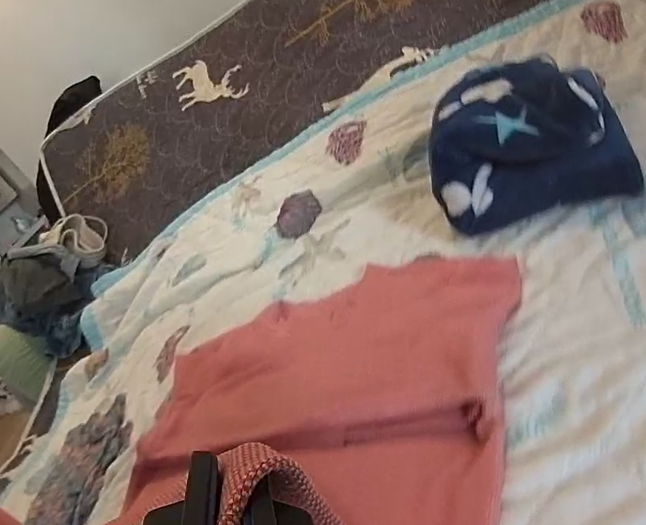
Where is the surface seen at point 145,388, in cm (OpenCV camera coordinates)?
(-29.1, 20.7, 76.1)

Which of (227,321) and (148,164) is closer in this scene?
(227,321)

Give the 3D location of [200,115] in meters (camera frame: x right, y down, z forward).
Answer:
(-0.317, -0.407, 1.281)

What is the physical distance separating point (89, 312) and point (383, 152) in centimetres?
83.5

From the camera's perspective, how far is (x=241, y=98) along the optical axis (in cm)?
120.8

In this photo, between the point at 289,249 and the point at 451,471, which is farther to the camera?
the point at 289,249

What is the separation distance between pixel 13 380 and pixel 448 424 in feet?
4.348

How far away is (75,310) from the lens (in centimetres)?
126.0

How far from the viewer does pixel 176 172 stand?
1288 millimetres

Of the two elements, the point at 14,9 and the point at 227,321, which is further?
the point at 14,9

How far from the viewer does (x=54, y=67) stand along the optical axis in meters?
1.511

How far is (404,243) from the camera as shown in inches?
20.47

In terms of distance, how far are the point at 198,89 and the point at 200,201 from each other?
0.363m

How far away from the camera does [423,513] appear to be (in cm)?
24.7

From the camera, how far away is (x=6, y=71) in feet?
5.066

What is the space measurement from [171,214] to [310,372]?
3.088ft

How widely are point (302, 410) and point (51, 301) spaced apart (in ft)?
3.621

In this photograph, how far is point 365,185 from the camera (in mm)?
850

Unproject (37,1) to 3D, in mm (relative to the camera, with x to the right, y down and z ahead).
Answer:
(-925, -972, 1358)

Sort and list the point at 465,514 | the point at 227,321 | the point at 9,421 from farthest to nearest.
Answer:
1. the point at 9,421
2. the point at 227,321
3. the point at 465,514

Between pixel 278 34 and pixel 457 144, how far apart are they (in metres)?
0.928

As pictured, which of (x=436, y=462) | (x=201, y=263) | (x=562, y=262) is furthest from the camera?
(x=201, y=263)

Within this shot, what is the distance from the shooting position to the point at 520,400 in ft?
0.925
